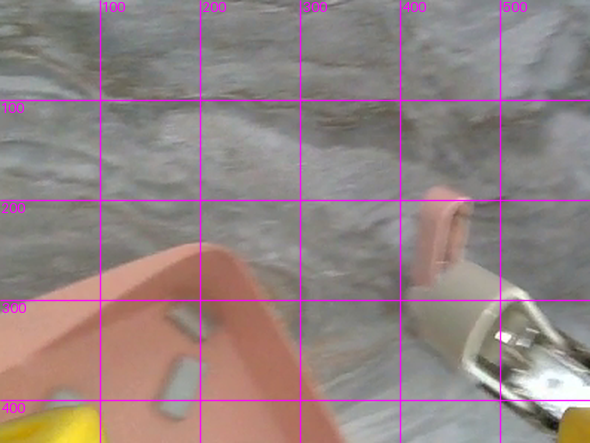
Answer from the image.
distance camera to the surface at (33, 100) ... 311 mm.
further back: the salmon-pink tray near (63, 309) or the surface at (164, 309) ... The surface at (164, 309).
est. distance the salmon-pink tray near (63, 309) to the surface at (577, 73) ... 441 mm.
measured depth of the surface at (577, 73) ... 479 mm.
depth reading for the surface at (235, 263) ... 255 mm.
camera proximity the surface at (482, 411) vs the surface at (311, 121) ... The surface at (482, 411).
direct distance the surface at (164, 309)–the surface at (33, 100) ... 134 mm.
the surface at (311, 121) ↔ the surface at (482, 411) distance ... 195 mm.
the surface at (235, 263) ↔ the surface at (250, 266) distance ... 49 mm.
